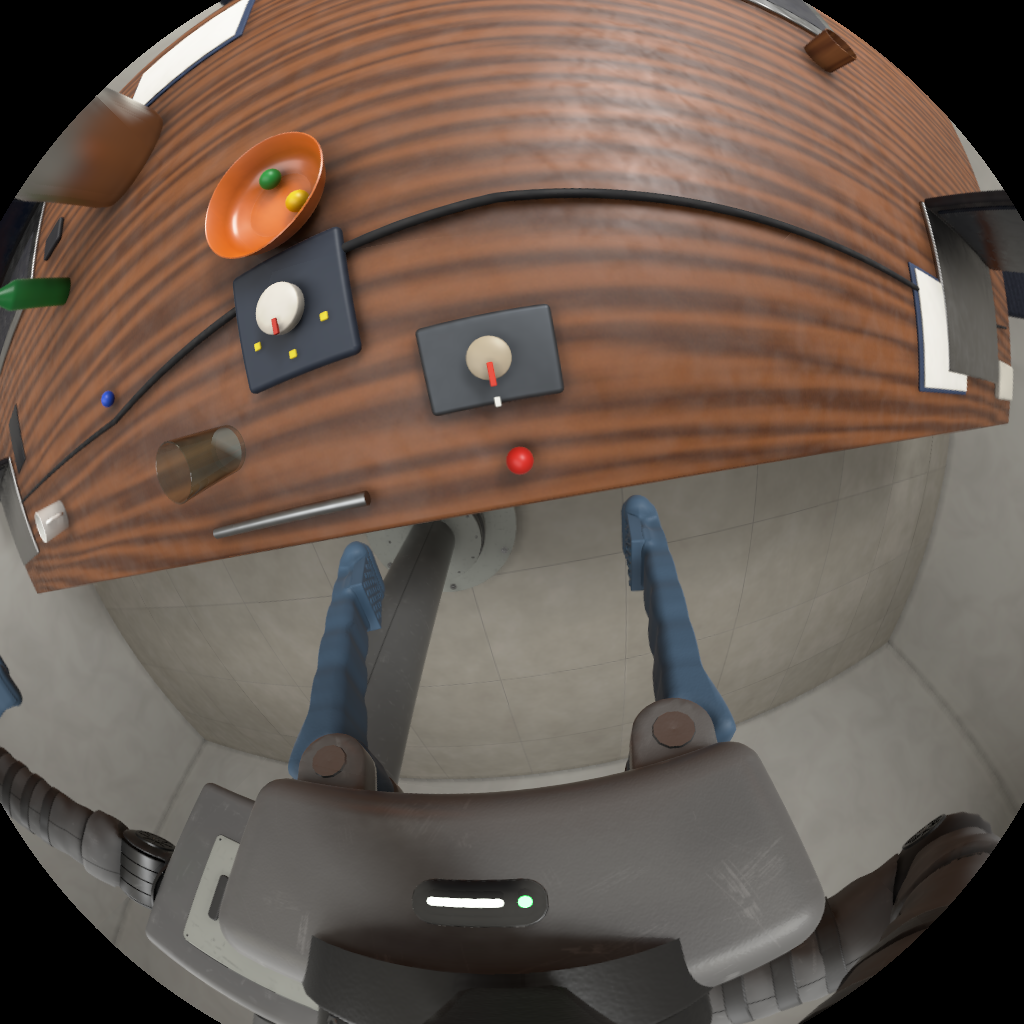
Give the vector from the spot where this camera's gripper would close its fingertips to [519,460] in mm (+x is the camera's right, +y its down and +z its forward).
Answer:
(15, -69, 181)

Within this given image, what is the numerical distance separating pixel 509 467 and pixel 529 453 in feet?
0.083

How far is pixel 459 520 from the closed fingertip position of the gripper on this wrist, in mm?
914

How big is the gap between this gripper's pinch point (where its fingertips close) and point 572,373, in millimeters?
248

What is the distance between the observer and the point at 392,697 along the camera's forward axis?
482mm

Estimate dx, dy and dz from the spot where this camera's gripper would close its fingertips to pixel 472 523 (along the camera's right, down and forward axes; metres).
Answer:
(-0.113, 0.018, 0.906)

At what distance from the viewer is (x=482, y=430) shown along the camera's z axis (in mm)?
372

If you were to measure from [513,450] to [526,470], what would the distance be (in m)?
0.025

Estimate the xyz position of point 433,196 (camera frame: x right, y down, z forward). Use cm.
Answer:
(-8.4, -33.8, 26.7)

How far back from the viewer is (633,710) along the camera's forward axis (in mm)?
1694

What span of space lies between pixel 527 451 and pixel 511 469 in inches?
0.98

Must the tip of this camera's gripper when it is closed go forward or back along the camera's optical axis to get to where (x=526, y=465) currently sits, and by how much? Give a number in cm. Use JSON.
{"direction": "forward", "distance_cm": 18.4}

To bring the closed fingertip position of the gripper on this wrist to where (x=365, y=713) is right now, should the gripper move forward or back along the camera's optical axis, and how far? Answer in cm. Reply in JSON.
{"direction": "back", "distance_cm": 8.0}

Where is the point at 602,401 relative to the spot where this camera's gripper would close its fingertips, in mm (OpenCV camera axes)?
(105, -136, 185)

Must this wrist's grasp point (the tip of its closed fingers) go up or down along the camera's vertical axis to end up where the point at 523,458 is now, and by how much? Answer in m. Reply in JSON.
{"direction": "up", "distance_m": 0.071}

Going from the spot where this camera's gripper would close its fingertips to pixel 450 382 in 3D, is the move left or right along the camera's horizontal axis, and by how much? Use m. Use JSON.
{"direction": "left", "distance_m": 0.055}

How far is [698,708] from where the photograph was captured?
0.061 m

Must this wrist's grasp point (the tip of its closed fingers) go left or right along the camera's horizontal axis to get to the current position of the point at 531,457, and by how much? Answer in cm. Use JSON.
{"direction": "right", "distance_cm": 2.8}

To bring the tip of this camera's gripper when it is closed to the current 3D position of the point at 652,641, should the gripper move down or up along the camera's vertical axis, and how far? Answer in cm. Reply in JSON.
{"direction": "down", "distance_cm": 2.4}

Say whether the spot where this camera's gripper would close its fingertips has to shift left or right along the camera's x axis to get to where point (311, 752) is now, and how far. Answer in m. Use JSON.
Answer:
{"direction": "left", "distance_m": 0.040}
